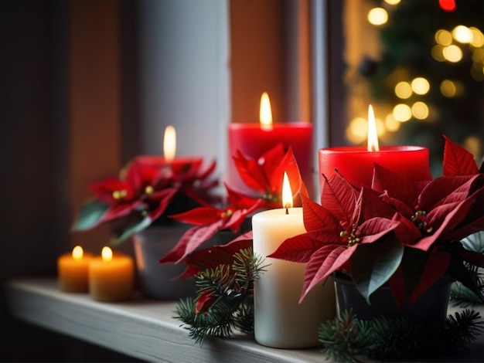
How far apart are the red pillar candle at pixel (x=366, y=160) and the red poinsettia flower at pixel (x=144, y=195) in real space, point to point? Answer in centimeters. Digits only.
34.8
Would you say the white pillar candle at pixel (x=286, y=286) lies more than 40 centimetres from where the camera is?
yes
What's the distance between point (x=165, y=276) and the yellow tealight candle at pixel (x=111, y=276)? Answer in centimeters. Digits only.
6.6
